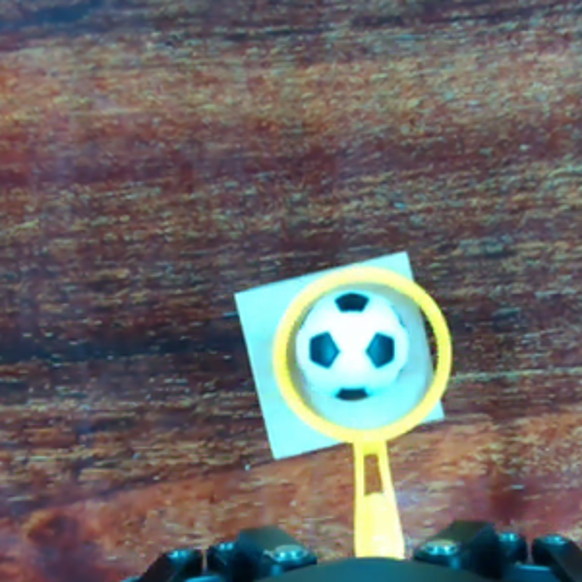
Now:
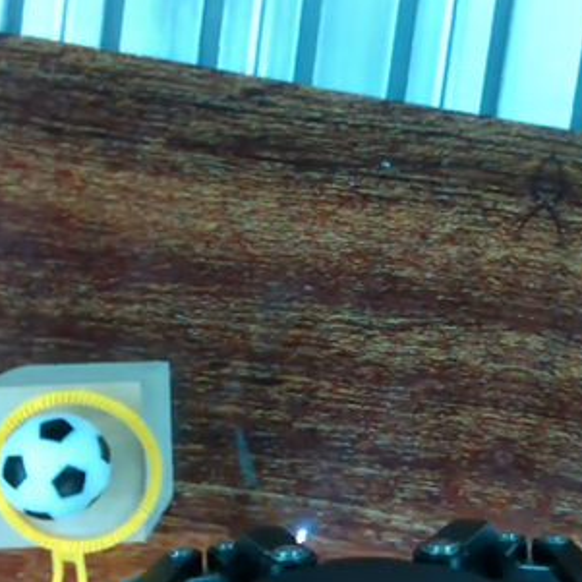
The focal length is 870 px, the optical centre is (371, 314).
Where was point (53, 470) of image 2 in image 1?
[364, 340]
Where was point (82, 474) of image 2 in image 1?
[390, 342]
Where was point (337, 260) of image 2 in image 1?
[548, 110]
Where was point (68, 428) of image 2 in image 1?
[363, 299]
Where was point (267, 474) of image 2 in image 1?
[520, 351]
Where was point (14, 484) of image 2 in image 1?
[325, 363]
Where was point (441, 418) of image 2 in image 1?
out of view
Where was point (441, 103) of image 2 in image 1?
out of view
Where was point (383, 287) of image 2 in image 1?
out of view
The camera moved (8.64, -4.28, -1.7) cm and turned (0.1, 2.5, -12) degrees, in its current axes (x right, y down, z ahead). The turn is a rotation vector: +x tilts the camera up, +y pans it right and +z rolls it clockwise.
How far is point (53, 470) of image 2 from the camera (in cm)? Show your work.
In image 1: (364, 340)
Lens distortion: small
Corrected for the turn = (364, 340) rotated by (-0.1, -2.5, 12) degrees = (321, 336)
Disparity in x = 321 − 53 = 268 px
Pixels from centre = 321 − 371 = -50 px
Depth = (focal length × move right − pixels from centre × move ahead) ÷ disparity = (870 × 8.64 − (-50) × (-1.7)) ÷ 268 = (7516.8 − 85) ÷ 268 = 7431.8 ÷ 268 = 27.7 cm
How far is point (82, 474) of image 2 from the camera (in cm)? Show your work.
In image 1: (390, 342)
Lens distortion: small
Corrected for the turn = (390, 342) rotated by (-0.1, -2.5, 12) degrees = (346, 343)
Disparity in x = 346 − 82 = 264 px
Pixels from centre = 346 − 371 = -25 px
Depth = (focal length × move right − pixels from centre × move ahead) ÷ disparity = (870 × 8.64 − (-25) × (-1.7)) ÷ 264 = (7516.8 − 42.5) ÷ 264 = 7474.3 ÷ 264 = 28.3 cm
